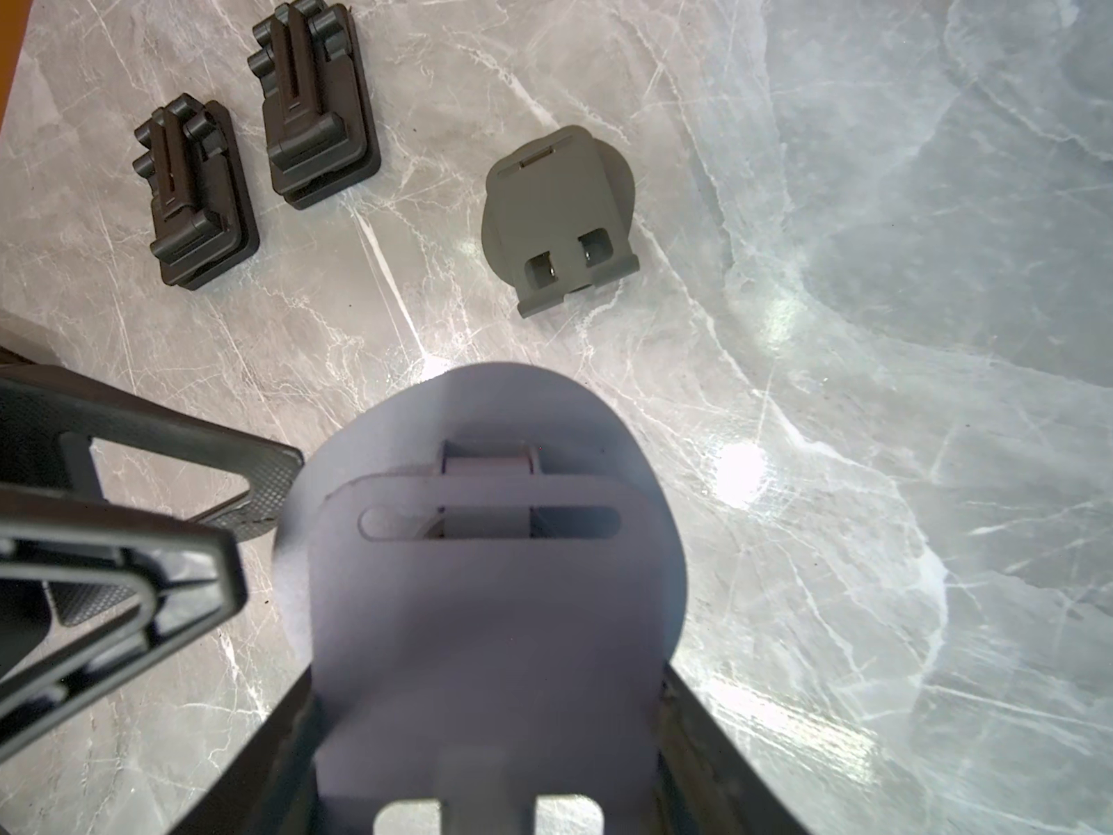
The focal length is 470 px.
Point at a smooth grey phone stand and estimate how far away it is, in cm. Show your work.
Position in the image: (558, 207)
Opposite edges: (483, 248), (634, 185)
Size in the image = sqrt((634 - 483)**2 + (248 - 185)**2) = 164 px
True size ~ 8.7 cm
Depth = focal length * true size / size in the image = 470 * 8.7 / 164 = 24.9 cm
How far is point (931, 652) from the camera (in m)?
0.196
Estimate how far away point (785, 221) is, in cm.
22.6
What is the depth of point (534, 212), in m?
0.243
